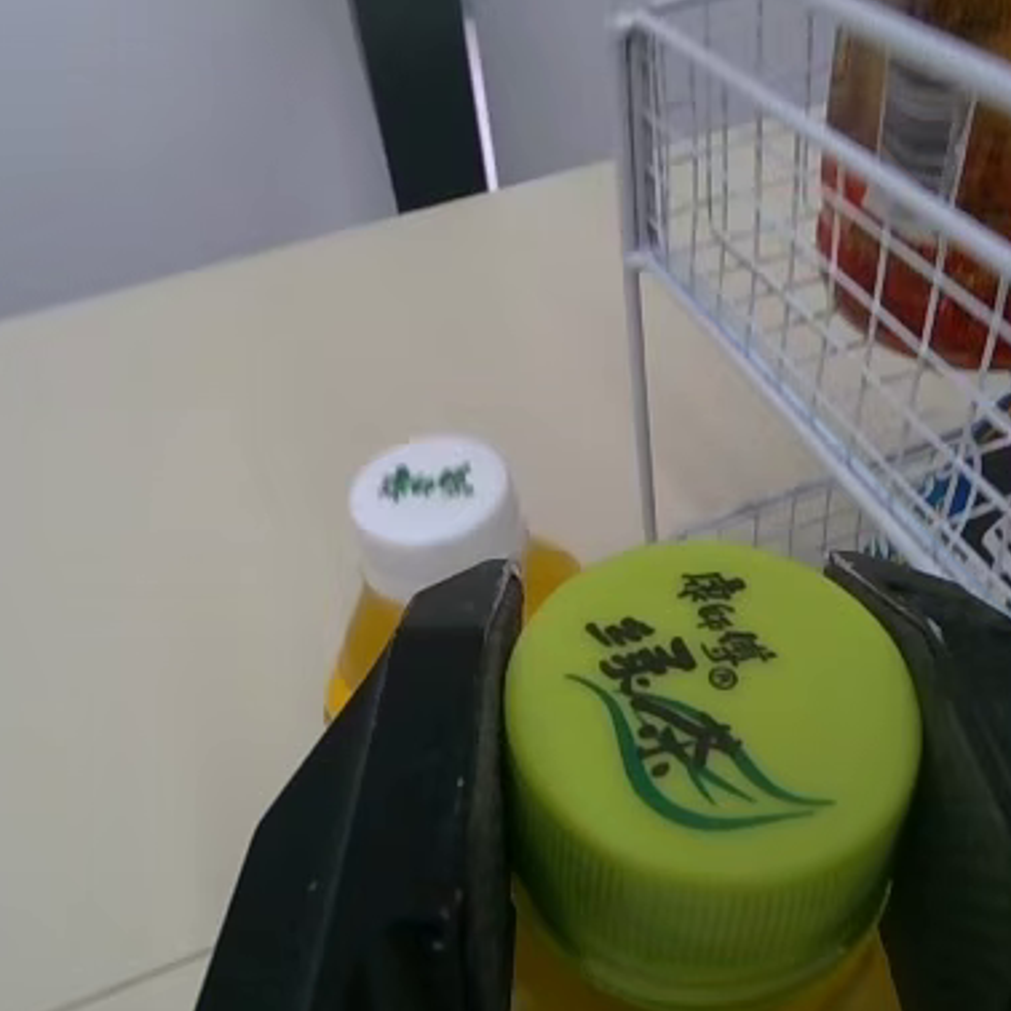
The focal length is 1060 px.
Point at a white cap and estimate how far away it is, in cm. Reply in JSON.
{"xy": [434, 512], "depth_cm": 18.1}
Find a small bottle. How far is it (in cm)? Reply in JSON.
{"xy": [715, 712], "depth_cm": 7.6}
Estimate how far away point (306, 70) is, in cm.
67.8
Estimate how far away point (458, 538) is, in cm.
17.7
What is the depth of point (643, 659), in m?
0.080
